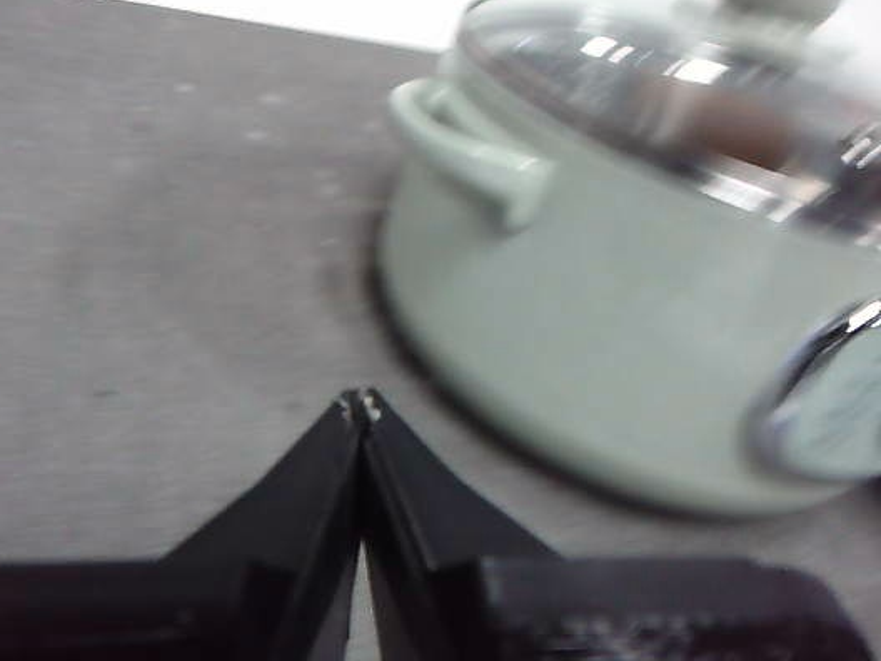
Distance between end-effector fingertips and the steamer at x=596, y=344?
Answer: 0.151 metres
